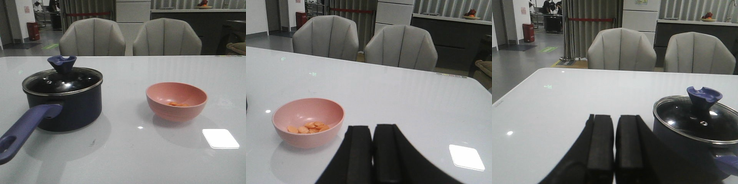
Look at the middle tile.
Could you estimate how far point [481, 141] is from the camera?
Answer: About 44.0 centimeters.
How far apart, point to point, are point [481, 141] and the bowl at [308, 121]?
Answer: My estimate is 39.8 centimeters.
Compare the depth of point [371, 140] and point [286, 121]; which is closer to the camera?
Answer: Point [371, 140].
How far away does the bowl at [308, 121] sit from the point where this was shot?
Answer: 42.4 centimeters from the camera.
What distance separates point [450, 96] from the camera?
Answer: I'd say 65.4 centimeters.
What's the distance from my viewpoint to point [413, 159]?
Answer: Estimated at 8.0 centimeters.
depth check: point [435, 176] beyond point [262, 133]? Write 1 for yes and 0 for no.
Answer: 0
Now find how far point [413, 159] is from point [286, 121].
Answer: approx 36.6 centimeters
